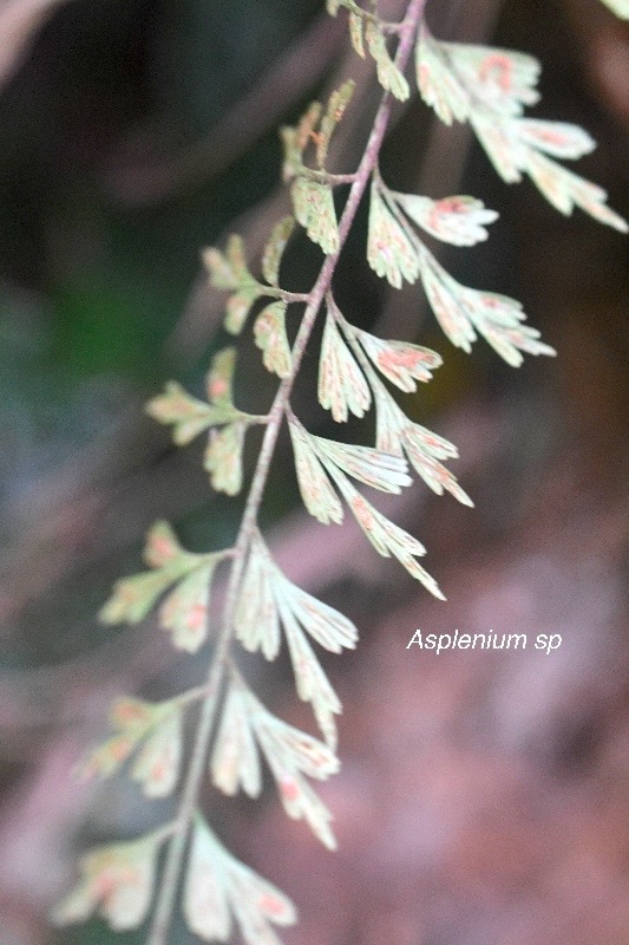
How long do you think the pale green foliage located at (503, 125) is, in inches? No need to be exact. Leave out the unit.
1
What distance is the green leaflet located at (276, 755) from the camera at, in inches? No need to be exact. Leave out the unit.
6
Please check if the green leaflet located at (276, 755)'s width goes beyond 1 inch. Write 1 for yes and 0 for no.
0
Checking: how far is the green leaflet located at (276, 755) from the pale green foliage located at (503, 125), in inches? No need to be exact. Leave out the unit.
3
